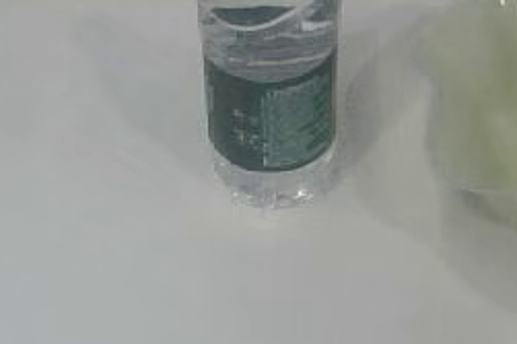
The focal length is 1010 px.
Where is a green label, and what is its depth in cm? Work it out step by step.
Position in the image: (266, 126)
Edge pixels: (208, 117), (335, 109)
Apparent span = √((335 - 208)² + (117 - 109)²) = 127 px
True span ≈ 5.5 cm
Depth = focal length · true span / apparent span = 1010 · 5.5 / 127 = 43.7 cm
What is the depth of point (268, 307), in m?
0.43
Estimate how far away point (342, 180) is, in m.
0.47
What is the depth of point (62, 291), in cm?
44.7
